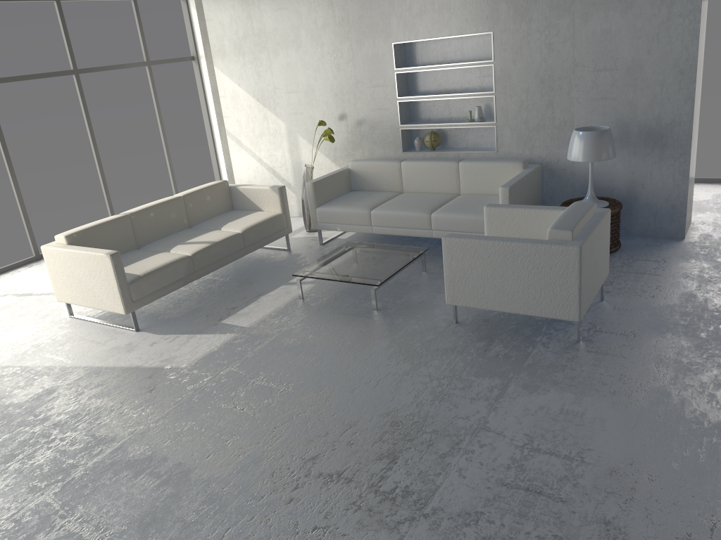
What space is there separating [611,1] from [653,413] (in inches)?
125

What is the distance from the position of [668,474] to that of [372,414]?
131 cm

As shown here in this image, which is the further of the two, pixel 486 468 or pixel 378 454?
pixel 378 454

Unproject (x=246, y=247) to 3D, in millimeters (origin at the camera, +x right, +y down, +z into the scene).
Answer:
(-954, -191, 5207)

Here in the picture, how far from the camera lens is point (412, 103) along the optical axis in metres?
5.90

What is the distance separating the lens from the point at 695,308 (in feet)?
12.3

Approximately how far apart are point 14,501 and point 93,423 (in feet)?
1.93

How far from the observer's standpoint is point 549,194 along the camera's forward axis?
5.30m

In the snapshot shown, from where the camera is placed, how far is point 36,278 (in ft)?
18.9

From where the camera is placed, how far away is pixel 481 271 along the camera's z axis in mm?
3613

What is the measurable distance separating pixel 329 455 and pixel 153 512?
2.53 feet

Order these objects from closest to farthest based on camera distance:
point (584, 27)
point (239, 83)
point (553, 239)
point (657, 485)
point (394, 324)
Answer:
1. point (657, 485)
2. point (553, 239)
3. point (394, 324)
4. point (584, 27)
5. point (239, 83)

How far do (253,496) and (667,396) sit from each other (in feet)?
6.42

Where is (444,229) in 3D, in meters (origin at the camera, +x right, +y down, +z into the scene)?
(0.67, -0.32, 4.99)

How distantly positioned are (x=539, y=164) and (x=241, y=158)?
132 inches

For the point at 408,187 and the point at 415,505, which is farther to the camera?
the point at 408,187

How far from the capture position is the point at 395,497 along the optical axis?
2503mm

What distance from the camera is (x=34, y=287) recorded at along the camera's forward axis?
217 inches

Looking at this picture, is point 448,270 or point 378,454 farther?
point 448,270

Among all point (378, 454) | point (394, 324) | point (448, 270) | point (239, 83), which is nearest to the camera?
point (378, 454)

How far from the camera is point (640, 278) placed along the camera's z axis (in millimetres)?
4248

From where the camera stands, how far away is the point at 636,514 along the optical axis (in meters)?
2.28

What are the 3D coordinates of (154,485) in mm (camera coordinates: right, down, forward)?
(-904, 948, 2742)
